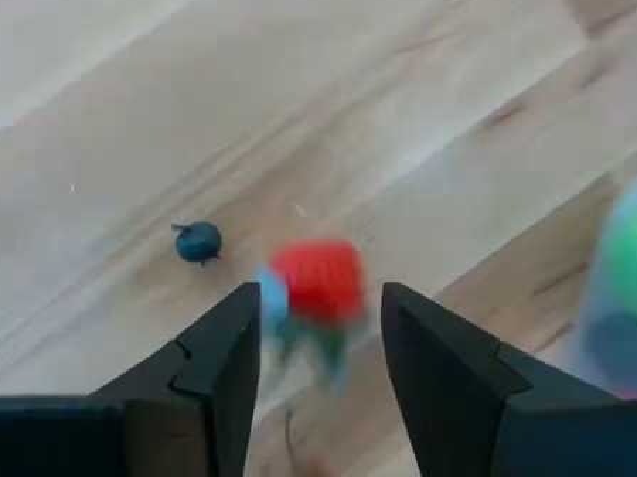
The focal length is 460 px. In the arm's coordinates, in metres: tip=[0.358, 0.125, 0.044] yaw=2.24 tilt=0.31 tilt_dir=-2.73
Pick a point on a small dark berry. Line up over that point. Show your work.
Small dark berry: pixel (200, 242)
Going straight down, the gripper lands at: (306, 275)
Offset right in the image ≈ -0.036 m
Offset up in the image ≈ 0.012 m
Image right, in the arm's axes = (cos(yaw), sin(yaw)) = (cos(2.24), sin(2.24)) = (-0.620, 0.784)
Image up, in the arm's axes = (-sin(yaw), cos(yaw)) = (-0.784, -0.620)
Move = offset right * image right + offset up * image up = -0.036 * (-0.620, 0.784) + 0.012 * (-0.784, -0.620) = (0.013, -0.036) m
New position = tip + move = (0.358, 0.125) + (0.013, -0.036) = (0.371, 0.089) m
Distance to move = sqrt(0.013^2 + (-0.036)^2) = 0.038 m
Lined up already (within 0.02 m)? 0.038 >= 0.02, so no
